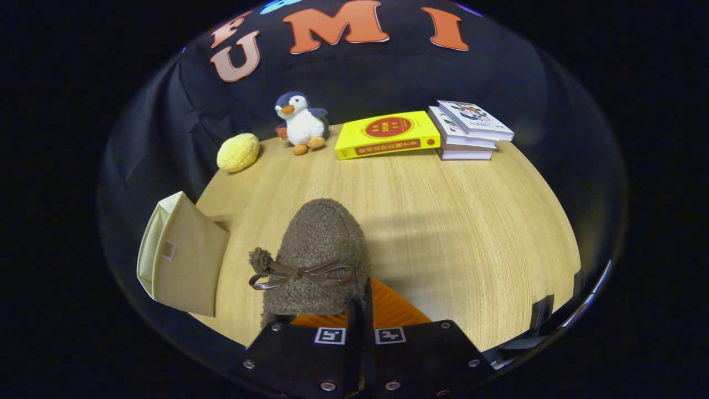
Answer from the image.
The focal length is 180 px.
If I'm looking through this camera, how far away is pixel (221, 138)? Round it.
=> 75 centimeters
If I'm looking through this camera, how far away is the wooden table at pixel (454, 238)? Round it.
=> 27 centimeters
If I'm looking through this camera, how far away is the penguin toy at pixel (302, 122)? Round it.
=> 46 centimeters
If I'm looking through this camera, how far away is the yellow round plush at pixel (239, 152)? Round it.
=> 48 centimeters
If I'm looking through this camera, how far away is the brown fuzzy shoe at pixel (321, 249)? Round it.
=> 14 centimeters
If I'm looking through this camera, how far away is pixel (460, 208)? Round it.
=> 30 centimeters
